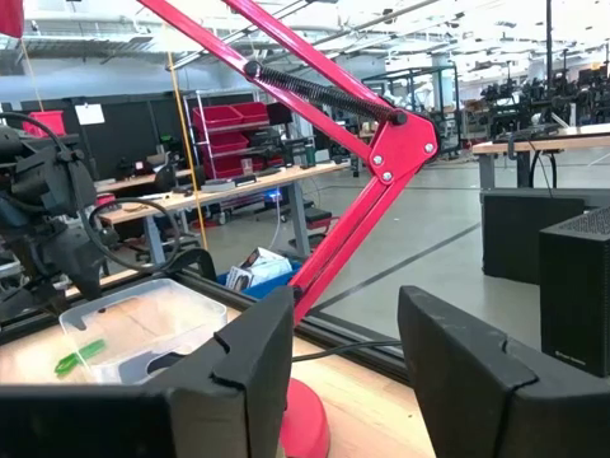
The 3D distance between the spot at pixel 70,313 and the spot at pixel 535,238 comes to 244.9 cm.
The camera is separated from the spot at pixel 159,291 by 73.4 cm.
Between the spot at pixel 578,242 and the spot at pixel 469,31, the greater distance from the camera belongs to the spot at pixel 469,31.
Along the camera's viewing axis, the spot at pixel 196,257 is 82.1 cm out.
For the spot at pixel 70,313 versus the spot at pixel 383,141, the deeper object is the spot at pixel 70,313.
